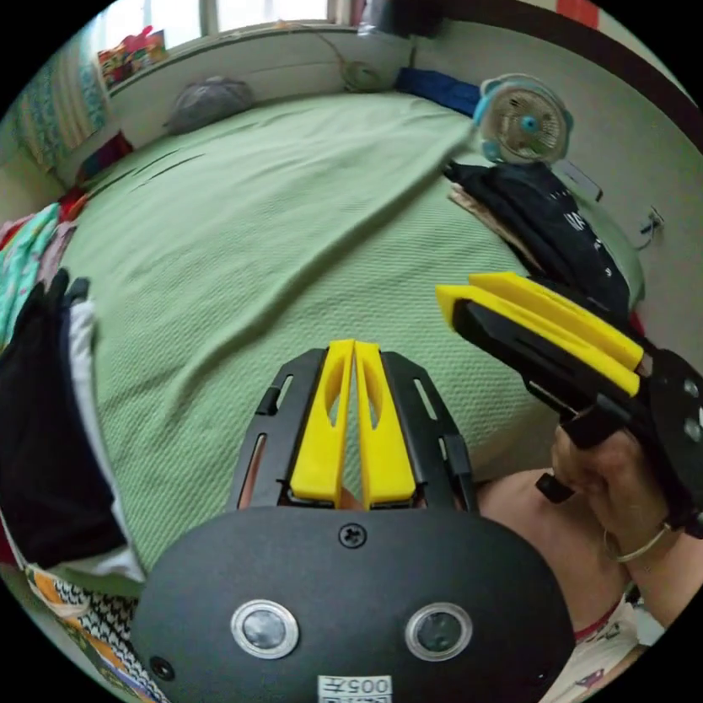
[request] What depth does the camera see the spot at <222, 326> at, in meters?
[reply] 0.279 meters
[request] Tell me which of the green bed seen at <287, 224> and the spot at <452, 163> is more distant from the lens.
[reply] the spot at <452, 163>
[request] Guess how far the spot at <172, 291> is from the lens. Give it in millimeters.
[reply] 294 millimeters
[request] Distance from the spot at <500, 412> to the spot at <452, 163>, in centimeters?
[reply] 53.5 centimeters
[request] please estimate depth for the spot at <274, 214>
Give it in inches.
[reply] 14.2 inches
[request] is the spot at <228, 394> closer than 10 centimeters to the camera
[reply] no
